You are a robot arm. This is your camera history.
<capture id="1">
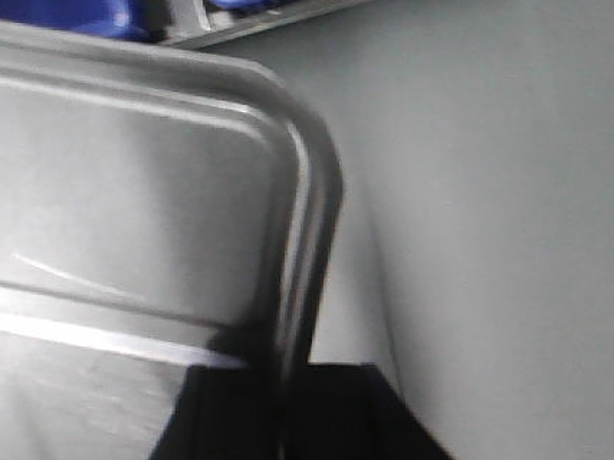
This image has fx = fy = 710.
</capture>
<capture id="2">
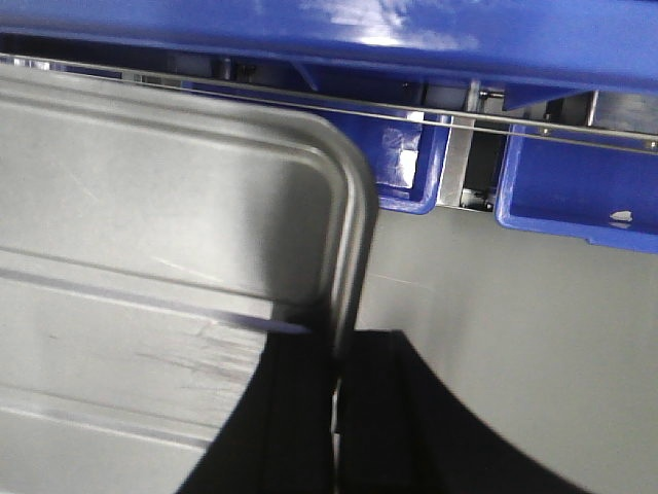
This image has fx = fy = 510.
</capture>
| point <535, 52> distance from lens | 9.0 cm |
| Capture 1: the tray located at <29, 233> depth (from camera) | 11.6 cm |
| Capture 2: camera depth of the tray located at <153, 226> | 12.7 cm |
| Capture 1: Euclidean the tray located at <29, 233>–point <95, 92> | 2.6 cm |
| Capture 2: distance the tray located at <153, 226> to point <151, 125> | 2.5 cm |
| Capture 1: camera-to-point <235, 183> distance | 11.4 cm |
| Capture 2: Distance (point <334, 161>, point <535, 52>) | 4.3 cm |
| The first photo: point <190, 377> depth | 10.3 cm |
